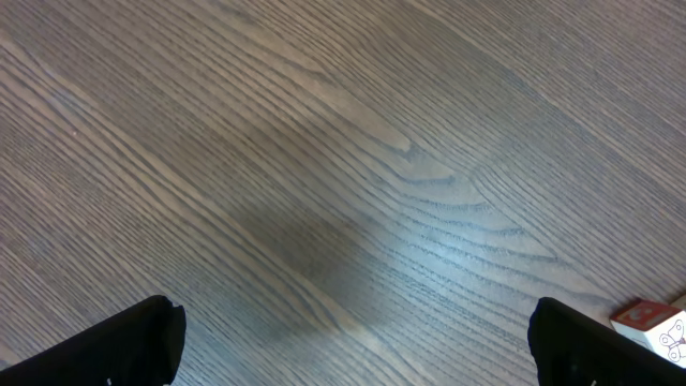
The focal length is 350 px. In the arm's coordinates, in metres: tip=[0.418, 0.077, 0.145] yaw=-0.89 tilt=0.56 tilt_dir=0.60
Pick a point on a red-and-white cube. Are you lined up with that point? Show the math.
Red-and-white cube: at (649, 322)
Going straight down, the gripper lands at: (332, 262)
Offset right in the image ≈ 0.205 m
Offset up in the image ≈ -0.035 m
Image right, in the arm's axes = (cos(yaw), sin(yaw)) = (cos(-0.89), sin(-0.89)) = (0.629, -0.777)
Image up, in the arm's axes = (-sin(yaw), cos(yaw)) = (0.777, 0.629)
Move = offset right · image right + offset up · image up = 0.205 · (0.629, -0.777) + (-0.035) · (0.777, 0.629) = (0.102, -0.181) m
New position = tip + move = (0.418, 0.077) + (0.102, -0.181) = (0.520, -0.104) m
Distance to move = √(0.102² + (-0.181)²) = 0.208 m
Lined up (within 0.02 m)? 0.208 ≥ 0.02, so no
